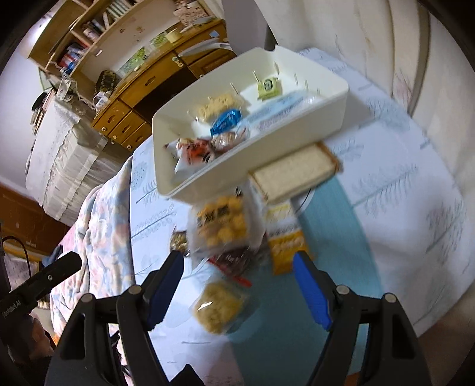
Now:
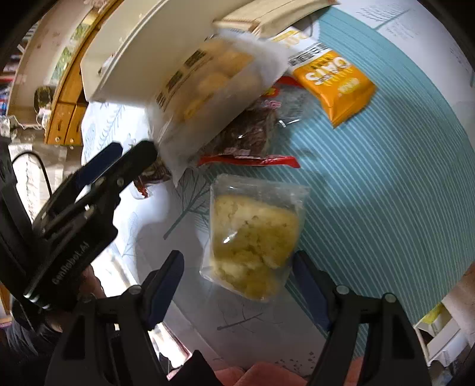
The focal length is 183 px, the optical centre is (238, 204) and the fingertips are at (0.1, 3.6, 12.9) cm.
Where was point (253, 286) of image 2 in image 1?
[210, 326]
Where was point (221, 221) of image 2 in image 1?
[206, 294]
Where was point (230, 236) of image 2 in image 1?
[208, 302]
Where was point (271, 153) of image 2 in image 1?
[241, 275]
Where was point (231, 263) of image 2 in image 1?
[203, 312]
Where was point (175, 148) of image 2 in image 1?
[197, 254]
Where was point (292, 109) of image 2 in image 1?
[260, 258]
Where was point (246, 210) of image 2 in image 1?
[219, 293]
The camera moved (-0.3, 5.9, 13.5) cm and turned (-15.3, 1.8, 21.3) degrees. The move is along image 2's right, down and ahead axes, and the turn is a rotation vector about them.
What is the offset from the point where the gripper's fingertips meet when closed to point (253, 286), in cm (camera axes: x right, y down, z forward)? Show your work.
In image 1: (210, 326)
Lens distortion: too large to triangulate
Depth ≈ 12.3 cm
Right of the camera ≈ 1.1 cm
Down from the camera ≈ 6.0 cm
Offset = (right, down, depth) - fingertips = (1.1, 6.0, 12.3) - (0.1, 3.6, 12.9) = (1.0, 2.4, -0.6) cm
Between the fingers? no
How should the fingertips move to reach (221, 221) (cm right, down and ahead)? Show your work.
In image 1: (206, 294)
Lens distortion: too large to triangulate
Depth ≈ 12.1 cm
Right of the camera = (x - centre x) * depth / focal length = (221 - 238) * 12.1 / 183 = -1.1 cm
Down from the camera = (y - centre y) * depth / focal length = (221 - 204) * 12.1 / 183 = 1.1 cm
Offset = (right, down, depth) - fingertips = (-1.1, 1.1, 12.1) - (0.1, 3.6, 12.9) = (-1.2, -2.5, -0.8) cm
Between the fingers? no
